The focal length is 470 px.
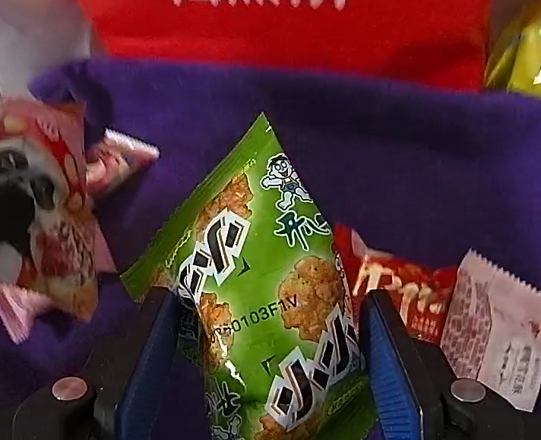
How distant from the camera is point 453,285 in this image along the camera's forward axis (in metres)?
0.17

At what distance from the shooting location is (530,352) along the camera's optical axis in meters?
0.15

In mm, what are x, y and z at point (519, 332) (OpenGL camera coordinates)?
(92, -43, -153)

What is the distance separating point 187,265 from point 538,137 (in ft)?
0.56

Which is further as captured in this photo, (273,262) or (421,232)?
(421,232)

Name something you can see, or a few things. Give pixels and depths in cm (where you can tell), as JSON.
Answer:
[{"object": "red packet", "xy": [397, 283]}, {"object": "pale pink sachet", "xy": [500, 333], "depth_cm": 15.2}, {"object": "green snack bag", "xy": [276, 302], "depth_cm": 9.8}, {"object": "purple cloth", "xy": [488, 181], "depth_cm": 20.5}]

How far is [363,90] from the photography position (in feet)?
0.72

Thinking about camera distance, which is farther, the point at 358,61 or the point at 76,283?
the point at 358,61

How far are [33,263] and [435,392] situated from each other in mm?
132

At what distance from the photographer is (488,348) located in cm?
15.0

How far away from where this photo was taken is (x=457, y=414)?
0.07m

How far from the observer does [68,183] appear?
15.5 cm

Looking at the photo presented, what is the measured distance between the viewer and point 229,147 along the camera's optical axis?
0.25 m

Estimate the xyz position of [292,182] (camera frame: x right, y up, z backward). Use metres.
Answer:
(0.005, 0.009, -0.108)

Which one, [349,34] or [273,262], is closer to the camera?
[273,262]

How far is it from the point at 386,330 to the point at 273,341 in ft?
0.08

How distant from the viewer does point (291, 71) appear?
23.1cm
